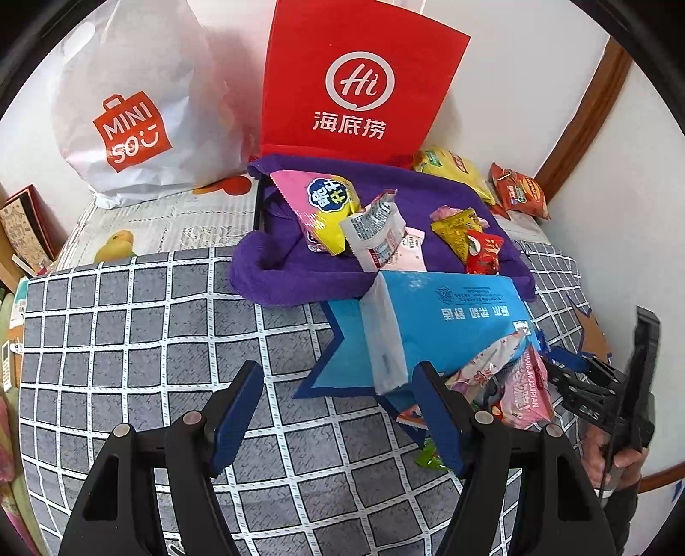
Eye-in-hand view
When you look at this picture and think about how far things are from the camera, which would you say is nearer, point (445,82) or point (114,315)?
A) point (114,315)
B) point (445,82)
Answer: A)
Depth check: which is nearer the camera, point (552,371) or point (442,392)?
A) point (552,371)
B) point (442,392)
Answer: B)
Which one is closer to the lens, point (484,253) or point (206,345), in this image?
A) point (484,253)
B) point (206,345)
Answer: B)
From the camera, how far is point (136,406)?
A) 12.3 inches
B) 5.8 inches
Answer: B)
What distance is there between point (445,82) and point (206,345)?
A) 15.6 inches
B) 10.7 inches
Answer: A)
How far from point (484,253) is point (442,392)?
A) 4.2 inches
B) 2.0 inches
C) 9.1 inches
D) 0.9 inches
Answer: C)
For the log: distance between point (136,406) and point (552,371)?
A) 24.5 inches
B) 40.2 inches
C) 14.9 inches
D) 65.9 inches
Answer: C)
